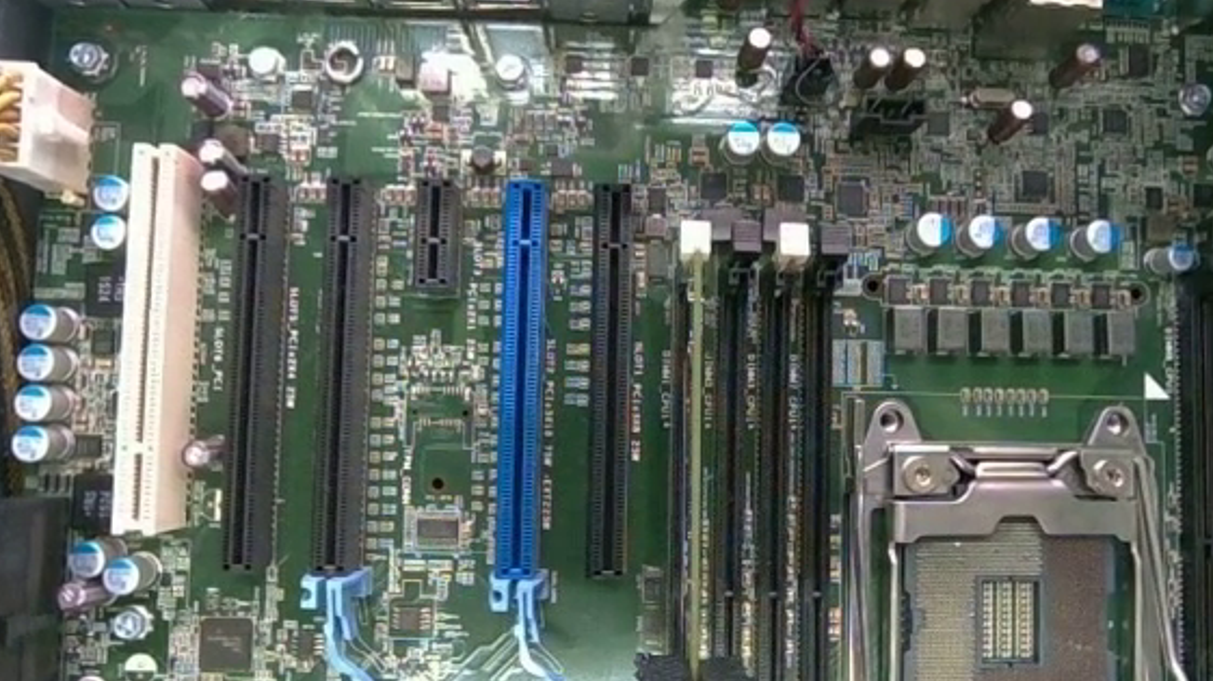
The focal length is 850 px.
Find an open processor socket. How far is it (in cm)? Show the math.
Pixel: (1008, 597)
Edges: (848, 610), (1173, 619)
Size in the image = √((1173 - 848)² + (619 - 610)²) = 325 px
True size ≈ 8.0 cm
Distance = focal length · true size / size in the image = 850 · 8.0 / 325 = 20.9 cm
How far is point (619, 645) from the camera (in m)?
0.201
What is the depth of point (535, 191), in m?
0.200
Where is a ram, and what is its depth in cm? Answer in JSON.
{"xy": [684, 465], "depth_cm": 20.3}
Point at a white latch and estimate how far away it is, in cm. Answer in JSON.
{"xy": [697, 238], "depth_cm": 18.8}
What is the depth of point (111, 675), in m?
0.195
